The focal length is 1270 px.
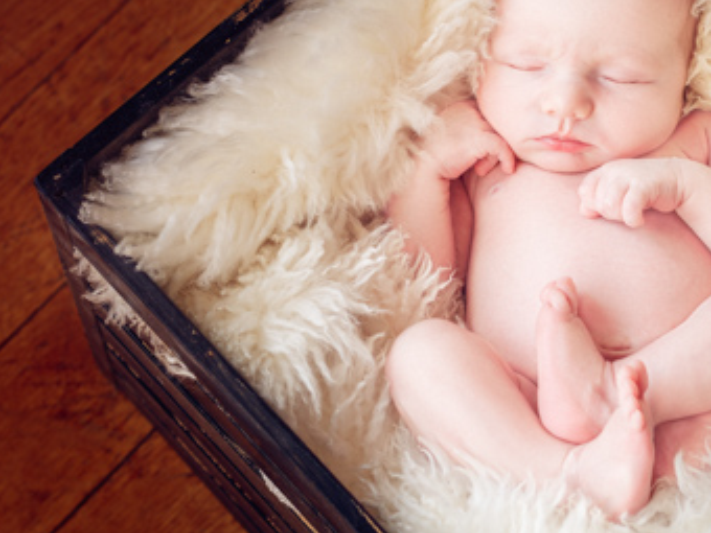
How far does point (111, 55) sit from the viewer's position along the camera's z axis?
106 cm

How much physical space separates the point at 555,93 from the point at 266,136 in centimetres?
18

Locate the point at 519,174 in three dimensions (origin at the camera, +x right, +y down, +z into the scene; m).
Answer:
(0.10, -0.06, 0.81)

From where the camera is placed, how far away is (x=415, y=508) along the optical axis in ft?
2.40

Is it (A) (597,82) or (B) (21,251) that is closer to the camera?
(A) (597,82)

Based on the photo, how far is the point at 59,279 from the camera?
102 centimetres

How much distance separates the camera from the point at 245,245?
756 mm

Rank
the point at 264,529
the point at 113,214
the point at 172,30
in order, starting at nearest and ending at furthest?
1. the point at 113,214
2. the point at 264,529
3. the point at 172,30

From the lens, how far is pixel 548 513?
2.31 feet

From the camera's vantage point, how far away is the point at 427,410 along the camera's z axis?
2.44 ft

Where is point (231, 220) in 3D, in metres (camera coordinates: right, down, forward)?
(-0.07, -0.03, 0.75)

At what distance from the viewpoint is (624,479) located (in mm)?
704

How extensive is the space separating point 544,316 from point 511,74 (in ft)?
0.53

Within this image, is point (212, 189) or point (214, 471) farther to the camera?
point (214, 471)

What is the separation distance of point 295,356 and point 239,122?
0.47 ft

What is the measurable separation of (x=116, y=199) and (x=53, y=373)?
0.32 metres

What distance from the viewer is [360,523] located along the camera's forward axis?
0.65m

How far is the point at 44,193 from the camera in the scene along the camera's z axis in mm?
701

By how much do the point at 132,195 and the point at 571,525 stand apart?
31 cm

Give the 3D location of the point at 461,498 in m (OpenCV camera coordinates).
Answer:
(0.06, 0.13, 0.73)

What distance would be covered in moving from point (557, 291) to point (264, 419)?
0.20 meters

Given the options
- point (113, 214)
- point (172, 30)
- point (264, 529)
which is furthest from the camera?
point (172, 30)

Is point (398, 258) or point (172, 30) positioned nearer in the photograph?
point (398, 258)
